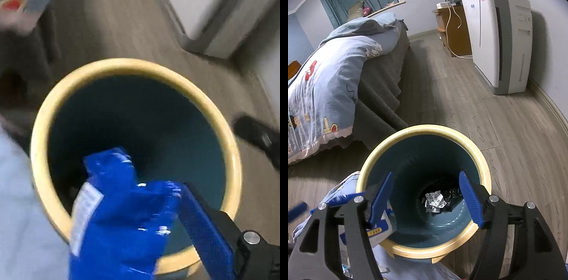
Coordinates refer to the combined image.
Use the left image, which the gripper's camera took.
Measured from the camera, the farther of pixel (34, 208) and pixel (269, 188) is pixel (269, 188).
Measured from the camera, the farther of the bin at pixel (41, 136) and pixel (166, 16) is pixel (166, 16).
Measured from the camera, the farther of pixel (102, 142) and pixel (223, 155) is pixel (102, 142).
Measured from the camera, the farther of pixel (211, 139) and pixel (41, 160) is pixel (211, 139).
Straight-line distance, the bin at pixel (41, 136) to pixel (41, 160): 2.5 cm.
